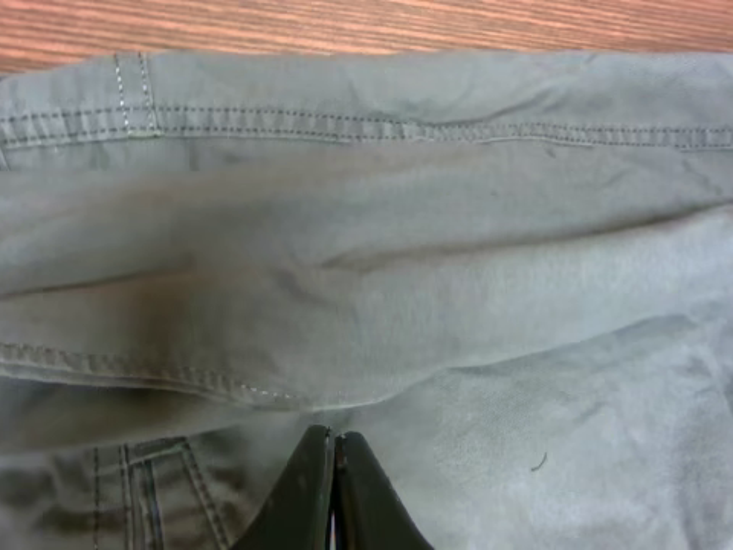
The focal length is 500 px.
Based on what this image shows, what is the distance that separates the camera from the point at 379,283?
0.165 metres

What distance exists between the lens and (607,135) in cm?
21.6

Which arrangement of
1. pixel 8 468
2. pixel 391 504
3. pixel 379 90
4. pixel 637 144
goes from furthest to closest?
1. pixel 637 144
2. pixel 379 90
3. pixel 8 468
4. pixel 391 504

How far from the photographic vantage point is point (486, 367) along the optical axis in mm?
180

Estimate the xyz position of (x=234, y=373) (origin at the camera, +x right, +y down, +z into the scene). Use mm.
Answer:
(-41, 30, 150)

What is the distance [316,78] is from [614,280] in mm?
132

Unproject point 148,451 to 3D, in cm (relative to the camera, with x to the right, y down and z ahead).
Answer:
(-6.8, 5.5, 15.1)

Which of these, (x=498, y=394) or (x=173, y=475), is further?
(x=498, y=394)

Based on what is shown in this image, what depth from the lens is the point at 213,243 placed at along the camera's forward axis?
0.160 m

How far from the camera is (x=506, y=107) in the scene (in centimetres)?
20.3

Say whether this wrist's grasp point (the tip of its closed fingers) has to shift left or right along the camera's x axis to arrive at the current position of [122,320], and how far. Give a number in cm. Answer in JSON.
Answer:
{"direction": "left", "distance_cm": 6.7}

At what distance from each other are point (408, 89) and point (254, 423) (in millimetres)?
132

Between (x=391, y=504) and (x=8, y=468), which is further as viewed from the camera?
(x=8, y=468)

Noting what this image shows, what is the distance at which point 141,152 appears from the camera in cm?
16.5

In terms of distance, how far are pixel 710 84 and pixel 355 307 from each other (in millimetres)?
193

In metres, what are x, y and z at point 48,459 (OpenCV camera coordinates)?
(-0.098, 0.056, 0.145)

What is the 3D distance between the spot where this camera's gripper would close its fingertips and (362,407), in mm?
71

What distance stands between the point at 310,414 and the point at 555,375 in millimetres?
91

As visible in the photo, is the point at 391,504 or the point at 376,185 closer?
the point at 391,504

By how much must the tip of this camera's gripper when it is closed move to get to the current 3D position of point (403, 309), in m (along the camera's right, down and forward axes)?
(0.019, -0.023, 0.069)

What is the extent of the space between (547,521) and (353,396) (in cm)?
8.1

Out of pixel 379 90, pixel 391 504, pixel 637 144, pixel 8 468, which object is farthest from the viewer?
pixel 637 144

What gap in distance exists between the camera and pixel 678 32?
245mm

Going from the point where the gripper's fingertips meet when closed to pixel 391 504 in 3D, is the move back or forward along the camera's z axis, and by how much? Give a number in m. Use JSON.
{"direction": "back", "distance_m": 0.031}

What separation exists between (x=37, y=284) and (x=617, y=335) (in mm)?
206

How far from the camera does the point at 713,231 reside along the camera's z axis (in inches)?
7.94

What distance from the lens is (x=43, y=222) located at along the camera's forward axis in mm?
146
